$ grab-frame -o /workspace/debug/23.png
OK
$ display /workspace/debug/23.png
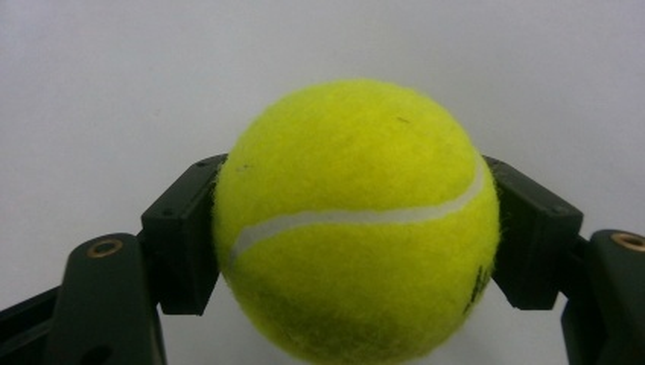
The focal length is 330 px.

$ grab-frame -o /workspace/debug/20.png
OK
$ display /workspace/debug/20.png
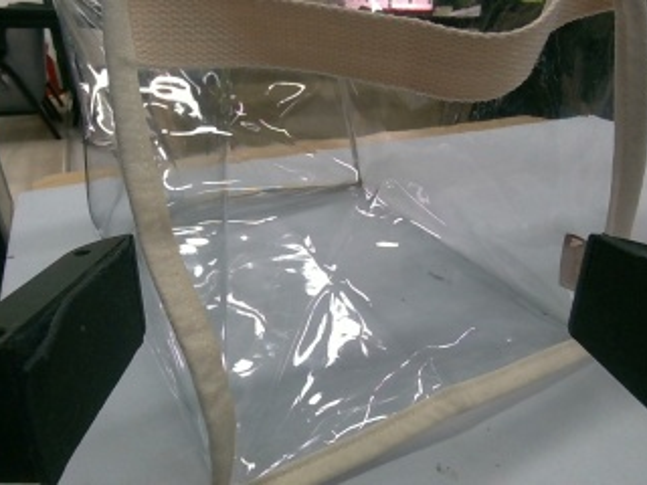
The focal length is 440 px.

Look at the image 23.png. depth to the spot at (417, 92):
16.5 cm
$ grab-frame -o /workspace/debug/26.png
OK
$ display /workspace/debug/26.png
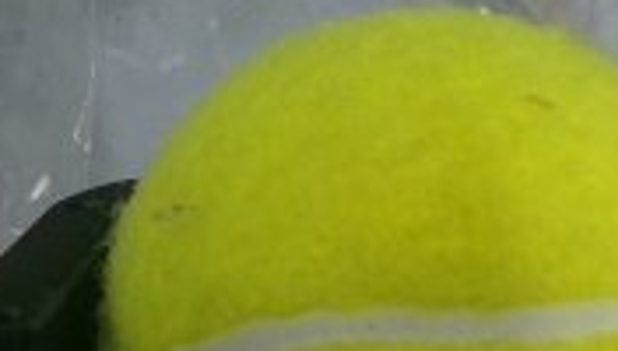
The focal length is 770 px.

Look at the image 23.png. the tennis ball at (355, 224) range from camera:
5.9 cm
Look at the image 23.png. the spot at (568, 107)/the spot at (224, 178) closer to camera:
The spot at (224, 178)
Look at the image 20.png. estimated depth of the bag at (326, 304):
25.5 cm
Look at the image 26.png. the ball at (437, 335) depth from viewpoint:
5.9 cm
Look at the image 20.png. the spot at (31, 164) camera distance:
212.0 cm
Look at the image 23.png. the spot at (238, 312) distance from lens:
14.7 cm
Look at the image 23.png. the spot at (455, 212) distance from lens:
6.3 cm
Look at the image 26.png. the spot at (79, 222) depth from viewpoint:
9.3 cm
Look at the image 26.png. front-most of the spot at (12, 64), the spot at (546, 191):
The spot at (546, 191)
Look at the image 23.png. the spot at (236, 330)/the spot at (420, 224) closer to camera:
The spot at (420, 224)
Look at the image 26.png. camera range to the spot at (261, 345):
6.2 cm
